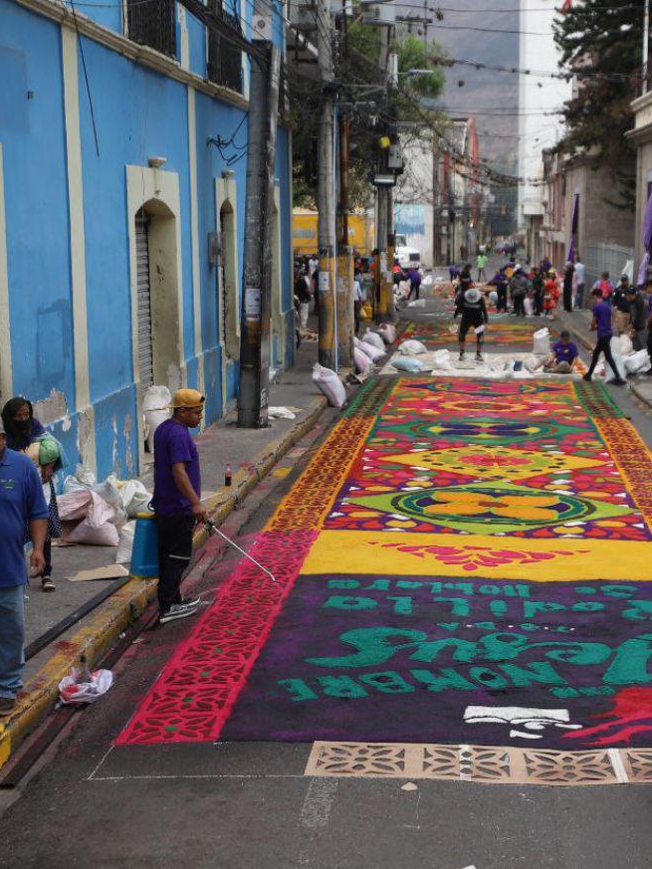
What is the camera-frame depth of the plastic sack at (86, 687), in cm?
807.0
